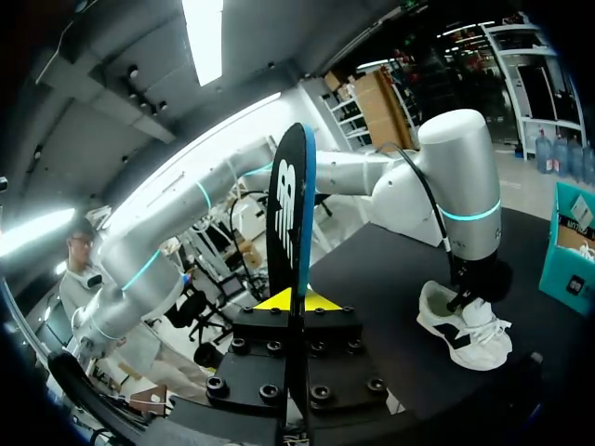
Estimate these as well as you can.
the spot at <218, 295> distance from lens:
204.1 cm.
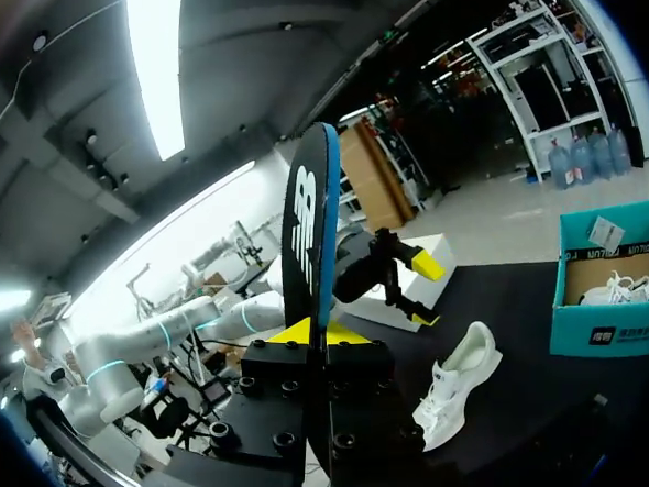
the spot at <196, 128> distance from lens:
330.9 cm.
